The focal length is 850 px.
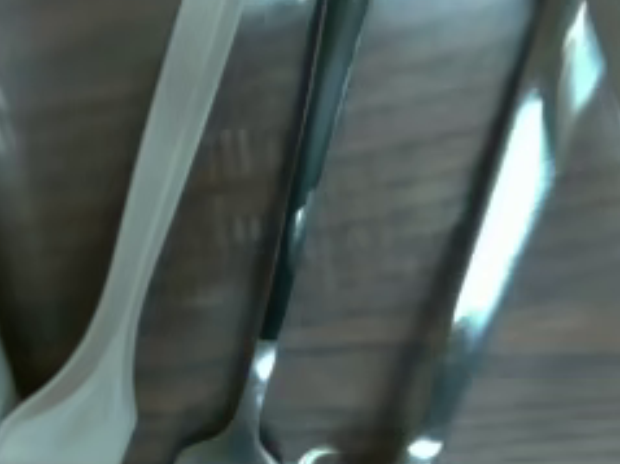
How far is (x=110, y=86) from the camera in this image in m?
0.165

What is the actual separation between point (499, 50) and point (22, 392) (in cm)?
11.9

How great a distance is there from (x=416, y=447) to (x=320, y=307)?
39mm

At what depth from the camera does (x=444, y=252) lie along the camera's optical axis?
173 mm

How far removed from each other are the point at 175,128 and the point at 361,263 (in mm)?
45

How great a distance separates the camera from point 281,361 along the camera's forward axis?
176mm

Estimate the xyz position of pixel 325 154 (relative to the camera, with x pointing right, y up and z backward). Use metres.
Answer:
(0.003, 0.015, -0.168)

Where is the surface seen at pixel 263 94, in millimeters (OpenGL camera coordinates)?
(-9, 26, -165)

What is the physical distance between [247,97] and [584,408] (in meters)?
0.098

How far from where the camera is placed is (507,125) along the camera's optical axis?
0.168 meters

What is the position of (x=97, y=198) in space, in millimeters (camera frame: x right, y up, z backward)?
(-41, 6, -169)

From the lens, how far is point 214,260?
0.172 metres

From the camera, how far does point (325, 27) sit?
163mm

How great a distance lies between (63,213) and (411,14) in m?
0.078

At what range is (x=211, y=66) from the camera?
0.164 metres

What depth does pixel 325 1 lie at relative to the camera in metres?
0.162

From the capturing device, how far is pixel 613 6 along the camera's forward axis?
164 millimetres

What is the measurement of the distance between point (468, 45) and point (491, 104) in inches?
0.49
